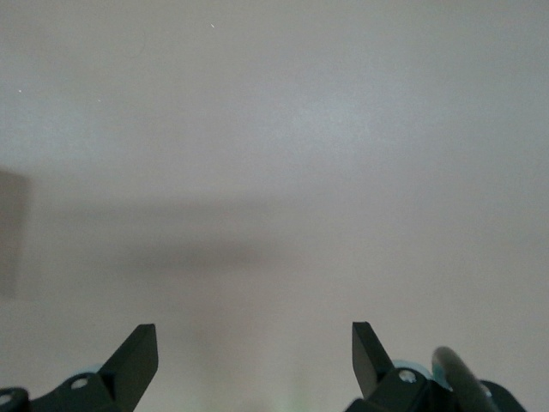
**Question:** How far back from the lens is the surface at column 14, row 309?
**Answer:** 65.9 centimeters

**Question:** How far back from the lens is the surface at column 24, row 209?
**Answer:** 62.9 centimeters

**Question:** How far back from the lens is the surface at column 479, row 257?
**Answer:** 63.2 centimeters

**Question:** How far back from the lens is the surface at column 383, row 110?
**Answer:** 59.5 centimeters

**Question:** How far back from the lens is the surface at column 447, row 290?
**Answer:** 64.2 centimeters

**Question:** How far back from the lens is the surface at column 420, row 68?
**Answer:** 58.4 centimeters

